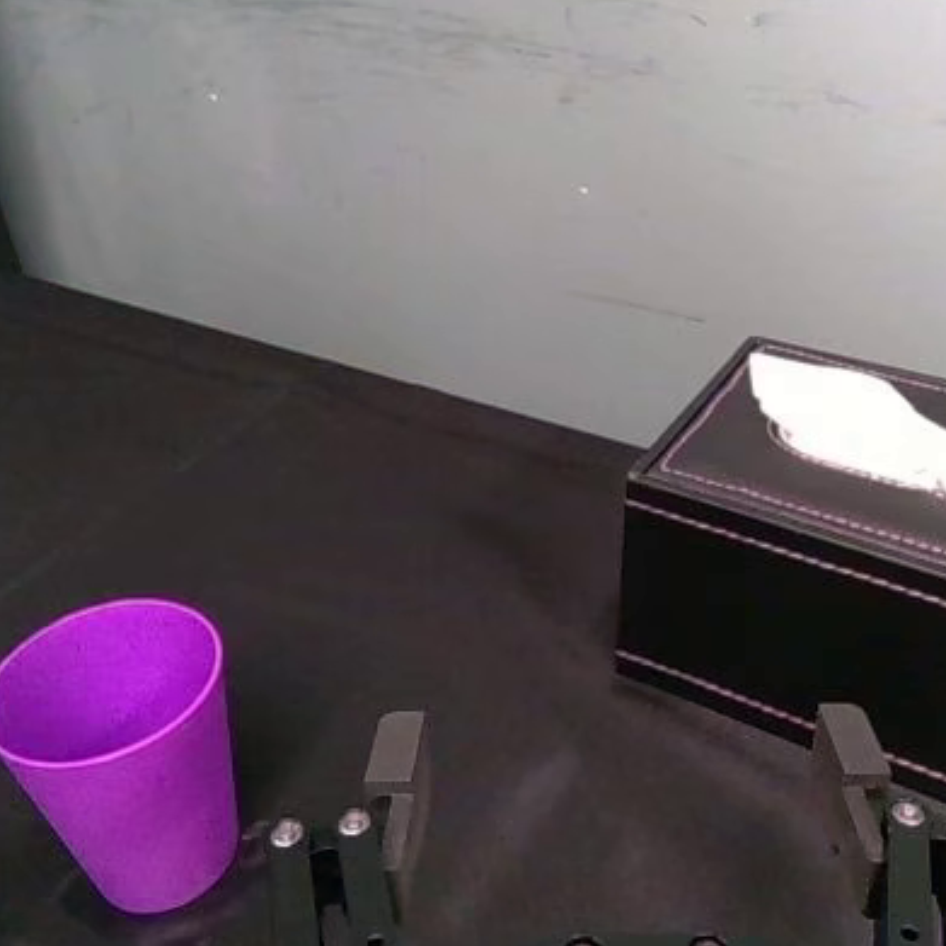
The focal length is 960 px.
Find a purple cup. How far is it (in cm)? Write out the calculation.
Pixel: (102, 712)
Edges: (53, 622), (231, 858)
Apparent size = sqrt((231 - 53)**2 + (858 - 622)**2) = 296 px
Actual size ~ 9.3 cm
Depth = focal length * actual size / apparent size = 960 * 9.3 / 296 = 30.2 cm
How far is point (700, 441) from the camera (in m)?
0.347
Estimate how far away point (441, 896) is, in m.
0.300
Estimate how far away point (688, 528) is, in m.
0.326
